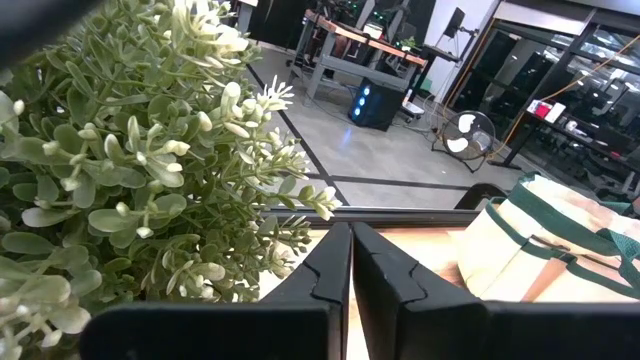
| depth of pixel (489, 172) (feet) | 12.8 |
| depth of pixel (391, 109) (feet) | 11.8 |
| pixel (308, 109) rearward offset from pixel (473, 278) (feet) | 9.9 |
